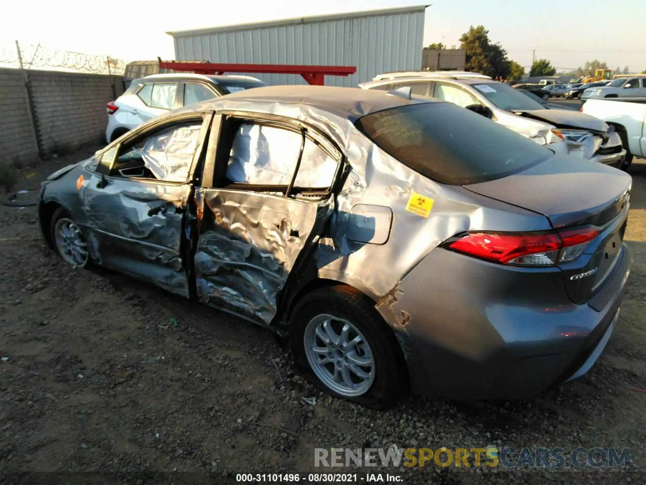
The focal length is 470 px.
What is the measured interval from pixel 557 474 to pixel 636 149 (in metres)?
7.99

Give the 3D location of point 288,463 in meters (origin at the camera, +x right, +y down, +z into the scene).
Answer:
(-0.17, 1.10, 2.33)

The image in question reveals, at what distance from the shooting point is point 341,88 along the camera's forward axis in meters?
3.47

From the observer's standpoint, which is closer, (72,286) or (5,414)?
(5,414)

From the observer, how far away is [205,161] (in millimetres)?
3139

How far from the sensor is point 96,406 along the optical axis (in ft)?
8.86

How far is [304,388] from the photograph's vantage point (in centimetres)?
288

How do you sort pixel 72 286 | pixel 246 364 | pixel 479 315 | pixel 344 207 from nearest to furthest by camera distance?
pixel 479 315 → pixel 344 207 → pixel 246 364 → pixel 72 286

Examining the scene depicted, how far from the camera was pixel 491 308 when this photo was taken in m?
2.10

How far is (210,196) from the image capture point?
310cm

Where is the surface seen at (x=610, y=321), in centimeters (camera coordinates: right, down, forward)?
(149, 41, 243)

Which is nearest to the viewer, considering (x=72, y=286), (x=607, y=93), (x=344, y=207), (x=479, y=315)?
(x=479, y=315)

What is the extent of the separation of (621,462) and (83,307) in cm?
377

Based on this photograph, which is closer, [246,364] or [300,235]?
[300,235]

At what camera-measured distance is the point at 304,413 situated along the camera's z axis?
2.67 meters

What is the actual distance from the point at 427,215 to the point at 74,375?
7.88ft

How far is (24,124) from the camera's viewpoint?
986 centimetres

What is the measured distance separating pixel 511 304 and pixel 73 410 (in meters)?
2.42

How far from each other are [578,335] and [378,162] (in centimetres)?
126

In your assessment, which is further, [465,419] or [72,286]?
[72,286]

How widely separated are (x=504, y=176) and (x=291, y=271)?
128 cm

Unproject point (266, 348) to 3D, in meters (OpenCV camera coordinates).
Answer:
(-0.39, 0.74, 3.31)

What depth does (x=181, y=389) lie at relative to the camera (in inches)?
112
